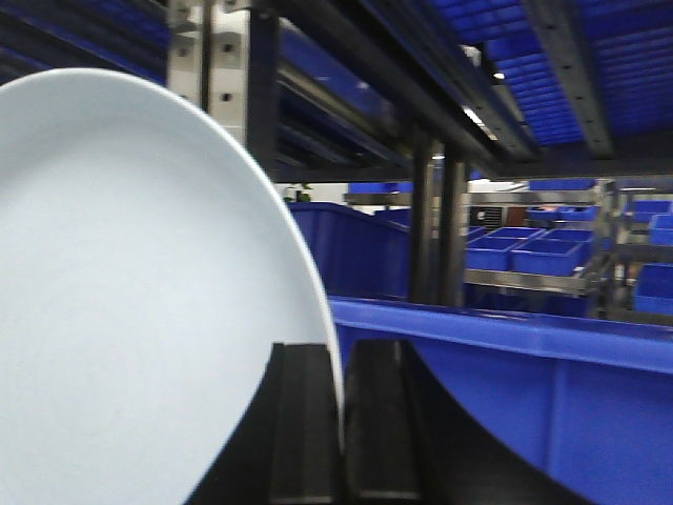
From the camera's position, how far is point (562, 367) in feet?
0.896

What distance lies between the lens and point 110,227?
0.152 m

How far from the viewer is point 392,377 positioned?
98mm

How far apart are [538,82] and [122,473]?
0.772m

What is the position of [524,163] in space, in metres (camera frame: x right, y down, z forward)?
(0.376, -0.144, 1.045)

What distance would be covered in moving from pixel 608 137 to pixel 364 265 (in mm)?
505

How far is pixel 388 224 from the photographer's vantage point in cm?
112.7

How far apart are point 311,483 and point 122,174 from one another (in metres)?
0.108

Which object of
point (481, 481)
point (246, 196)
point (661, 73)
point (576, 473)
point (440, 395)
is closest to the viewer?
point (481, 481)

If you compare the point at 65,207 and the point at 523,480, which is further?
the point at 65,207

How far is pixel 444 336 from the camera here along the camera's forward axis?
301mm

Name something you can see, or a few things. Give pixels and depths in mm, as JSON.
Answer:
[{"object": "blue bin", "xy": [526, 390], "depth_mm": 286}, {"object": "plate", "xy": [138, 317], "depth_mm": 151}]

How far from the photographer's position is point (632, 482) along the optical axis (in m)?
0.254

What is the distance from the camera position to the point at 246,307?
0.140 metres

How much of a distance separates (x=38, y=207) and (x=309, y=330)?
0.295ft

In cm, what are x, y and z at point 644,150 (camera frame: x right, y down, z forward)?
(58.4, -16.1, 99.6)

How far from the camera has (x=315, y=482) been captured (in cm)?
7.2

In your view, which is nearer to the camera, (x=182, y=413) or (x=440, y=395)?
(x=440, y=395)
